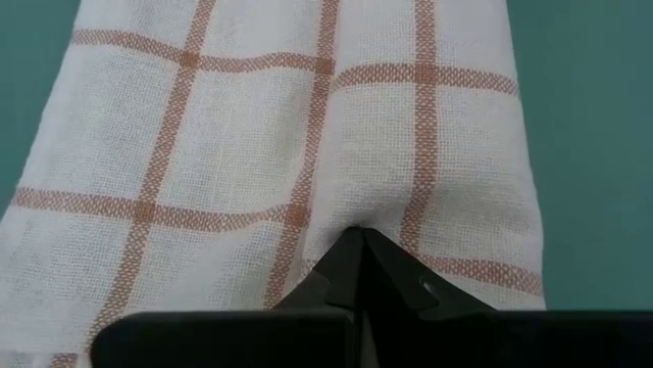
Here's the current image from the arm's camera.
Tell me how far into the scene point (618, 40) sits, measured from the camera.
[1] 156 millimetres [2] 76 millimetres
1
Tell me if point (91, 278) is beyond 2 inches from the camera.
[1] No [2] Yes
2
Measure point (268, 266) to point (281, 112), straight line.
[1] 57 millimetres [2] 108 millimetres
1
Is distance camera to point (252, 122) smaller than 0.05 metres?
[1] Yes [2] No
2
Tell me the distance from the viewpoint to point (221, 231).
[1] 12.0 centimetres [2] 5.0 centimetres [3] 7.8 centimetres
1
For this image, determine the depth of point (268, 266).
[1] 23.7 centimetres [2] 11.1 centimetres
2
